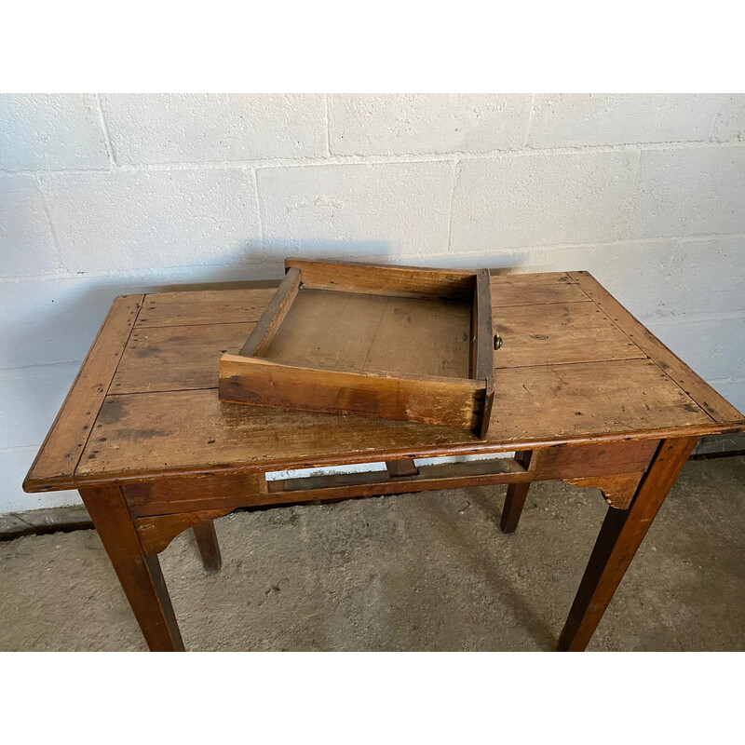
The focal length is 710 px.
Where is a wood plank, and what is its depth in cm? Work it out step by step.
Position in the image: (383, 439)
Opposite edges: (85, 453), (695, 406)
Apparent span = √((695 − 85)² + (453 − 406)²) = 612 px
Real span ≈ 90.1 cm
Distance = focal length × real span / apparent span = 710 × 90.1 / 612 = 104.5 cm
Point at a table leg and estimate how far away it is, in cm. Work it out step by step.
Position in the image: (621, 544)
Opposite edges: (562, 650), (679, 440)
Apparent span = √((679 − 562)² + (650 − 440)²) = 240 px
Real span ≈ 42.1 cm
Distance = focal length × real span / apparent span = 710 × 42.1 / 240 = 124.5 cm
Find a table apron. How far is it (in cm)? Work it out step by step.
Position in the image: (377, 484)
Opposite edges: (128, 499), (653, 454)
Apparent span = √((653 − 128)² + (499 − 454)²) = 527 px
Real span ≈ 81.8 cm
Distance = focal length × real span / apparent span = 710 × 81.8 / 527 = 110.2 cm
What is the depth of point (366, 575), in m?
1.636
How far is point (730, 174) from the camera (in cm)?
155.1
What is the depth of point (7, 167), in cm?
128.4
